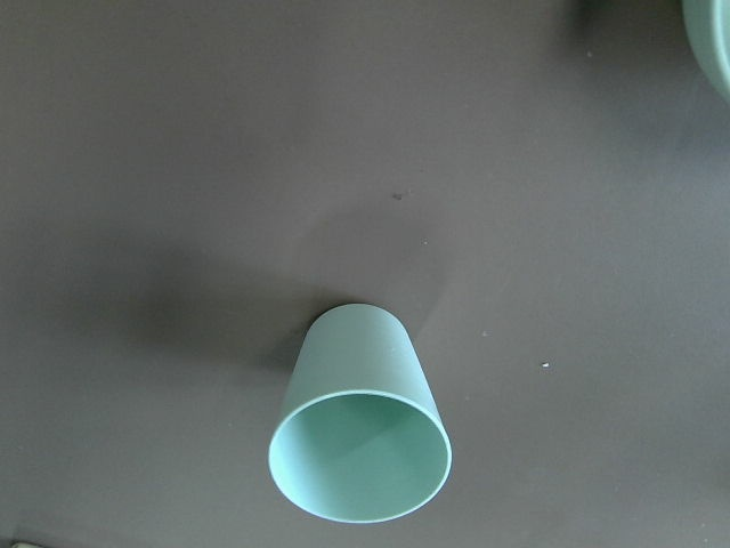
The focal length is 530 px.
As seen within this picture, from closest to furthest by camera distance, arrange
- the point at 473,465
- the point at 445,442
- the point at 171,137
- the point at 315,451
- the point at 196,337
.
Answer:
the point at 445,442 < the point at 171,137 < the point at 315,451 < the point at 196,337 < the point at 473,465

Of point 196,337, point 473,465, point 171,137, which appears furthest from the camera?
point 473,465

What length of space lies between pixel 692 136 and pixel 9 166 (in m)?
0.31

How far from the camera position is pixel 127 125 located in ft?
0.76

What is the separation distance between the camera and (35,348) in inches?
11.26

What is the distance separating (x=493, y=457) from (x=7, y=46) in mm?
333

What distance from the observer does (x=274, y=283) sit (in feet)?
0.89

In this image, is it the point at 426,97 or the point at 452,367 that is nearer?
the point at 426,97

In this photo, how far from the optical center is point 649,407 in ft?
1.05

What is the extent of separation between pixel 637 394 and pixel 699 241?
0.10 meters

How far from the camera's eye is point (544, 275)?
274 mm

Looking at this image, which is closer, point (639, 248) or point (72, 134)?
point (72, 134)

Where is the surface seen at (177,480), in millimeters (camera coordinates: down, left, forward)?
(133, 121, 337)

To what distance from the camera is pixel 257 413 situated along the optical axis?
313mm

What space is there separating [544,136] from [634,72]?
0.04m

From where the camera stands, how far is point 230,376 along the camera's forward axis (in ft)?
0.98

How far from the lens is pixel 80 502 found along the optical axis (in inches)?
13.55

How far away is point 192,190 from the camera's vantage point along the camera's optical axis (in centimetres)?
24.7

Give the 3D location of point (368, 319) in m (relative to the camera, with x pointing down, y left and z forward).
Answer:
(0.023, -0.001, 0.260)

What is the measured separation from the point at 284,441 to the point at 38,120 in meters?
0.18

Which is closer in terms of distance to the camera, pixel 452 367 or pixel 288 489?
pixel 288 489

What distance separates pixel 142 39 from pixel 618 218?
23.2 centimetres

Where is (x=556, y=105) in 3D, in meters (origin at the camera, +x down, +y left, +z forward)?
(-0.074, -0.084, 0.234)
